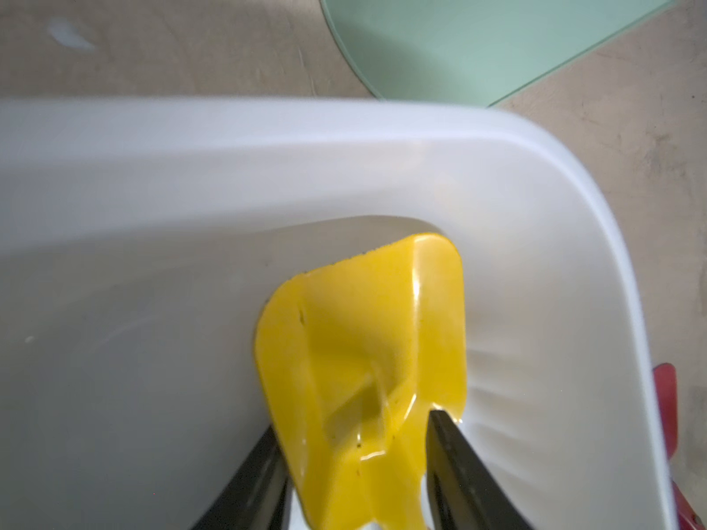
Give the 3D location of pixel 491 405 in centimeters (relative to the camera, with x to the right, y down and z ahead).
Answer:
(5.8, 5.6, 12.5)

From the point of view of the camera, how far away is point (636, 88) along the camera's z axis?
0.723 ft

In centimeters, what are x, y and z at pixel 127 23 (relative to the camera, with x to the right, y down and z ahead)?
(-6.2, -6.3, 8.2)

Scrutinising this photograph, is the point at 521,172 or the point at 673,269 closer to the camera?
the point at 521,172

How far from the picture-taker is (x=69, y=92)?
0.077 meters

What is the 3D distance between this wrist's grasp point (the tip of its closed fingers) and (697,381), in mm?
323

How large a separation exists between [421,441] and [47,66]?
144mm

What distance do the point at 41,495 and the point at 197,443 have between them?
3.2cm

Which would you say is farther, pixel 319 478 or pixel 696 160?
pixel 696 160

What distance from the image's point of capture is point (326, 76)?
106mm

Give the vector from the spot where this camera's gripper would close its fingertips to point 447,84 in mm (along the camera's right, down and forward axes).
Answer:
(30, -109, 7)

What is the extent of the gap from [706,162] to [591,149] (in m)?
0.209

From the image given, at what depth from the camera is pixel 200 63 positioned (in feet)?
0.292

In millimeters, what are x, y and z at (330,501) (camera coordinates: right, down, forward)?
(-6, 62, 85)

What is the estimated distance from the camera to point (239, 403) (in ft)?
0.293

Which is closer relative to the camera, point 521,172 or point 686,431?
point 521,172

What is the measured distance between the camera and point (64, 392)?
75 mm

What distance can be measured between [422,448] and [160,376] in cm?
8.3

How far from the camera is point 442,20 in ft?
0.282

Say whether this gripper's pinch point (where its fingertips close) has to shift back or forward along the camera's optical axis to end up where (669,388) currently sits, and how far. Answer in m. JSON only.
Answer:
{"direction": "forward", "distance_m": 0.121}

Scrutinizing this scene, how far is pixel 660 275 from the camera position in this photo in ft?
0.727

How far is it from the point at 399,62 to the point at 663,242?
0.879ft

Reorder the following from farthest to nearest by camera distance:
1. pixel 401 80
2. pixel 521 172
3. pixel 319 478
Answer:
1. pixel 401 80
2. pixel 319 478
3. pixel 521 172

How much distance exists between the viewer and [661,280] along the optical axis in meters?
0.222

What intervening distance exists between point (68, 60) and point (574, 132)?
238 millimetres

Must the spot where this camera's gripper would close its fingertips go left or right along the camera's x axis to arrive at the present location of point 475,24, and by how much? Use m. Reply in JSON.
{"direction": "right", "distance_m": 0.032}

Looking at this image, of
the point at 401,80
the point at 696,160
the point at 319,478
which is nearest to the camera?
the point at 319,478
